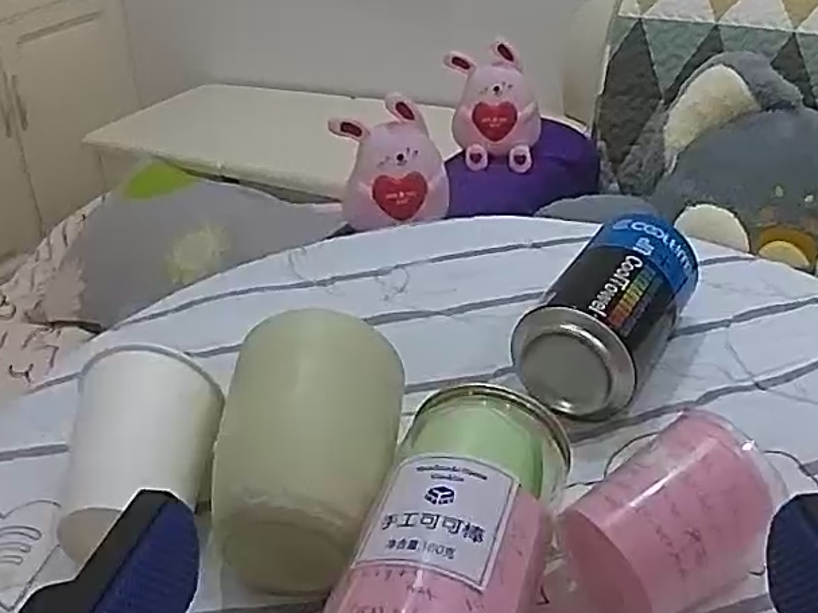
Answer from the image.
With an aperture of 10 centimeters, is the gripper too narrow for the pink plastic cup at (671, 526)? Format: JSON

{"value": false}

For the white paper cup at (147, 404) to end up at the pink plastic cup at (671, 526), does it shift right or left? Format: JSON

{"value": "right"}

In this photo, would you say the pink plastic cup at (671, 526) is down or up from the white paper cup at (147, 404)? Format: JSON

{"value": "down"}

